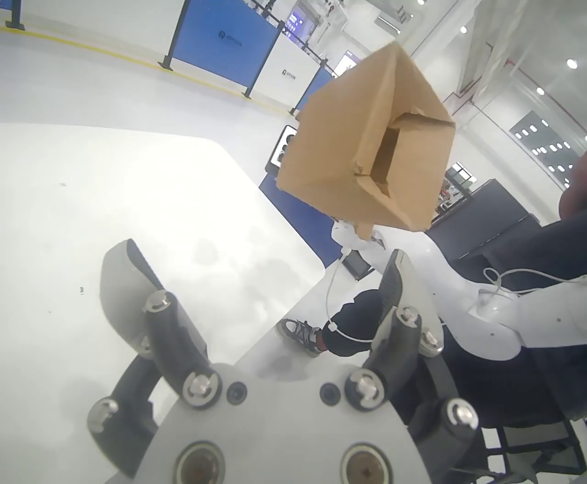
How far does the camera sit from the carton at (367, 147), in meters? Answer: 0.107 m
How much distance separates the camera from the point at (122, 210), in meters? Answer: 0.397 m
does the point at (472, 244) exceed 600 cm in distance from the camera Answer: Nope
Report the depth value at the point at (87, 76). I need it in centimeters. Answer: 172.0 cm
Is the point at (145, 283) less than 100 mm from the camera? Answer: Yep
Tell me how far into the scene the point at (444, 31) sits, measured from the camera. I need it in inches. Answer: 165.0 in
